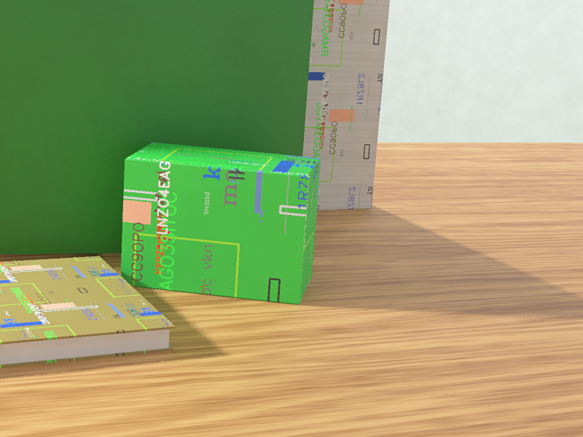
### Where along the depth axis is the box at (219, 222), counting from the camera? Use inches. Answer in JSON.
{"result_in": 22.8}

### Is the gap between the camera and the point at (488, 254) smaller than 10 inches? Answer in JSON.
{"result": false}

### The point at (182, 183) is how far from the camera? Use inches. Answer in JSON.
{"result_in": 22.8}

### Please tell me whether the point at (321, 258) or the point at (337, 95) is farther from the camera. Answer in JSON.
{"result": "point at (337, 95)"}

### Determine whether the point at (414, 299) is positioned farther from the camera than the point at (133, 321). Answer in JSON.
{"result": true}

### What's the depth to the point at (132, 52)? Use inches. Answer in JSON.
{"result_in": 24.5}

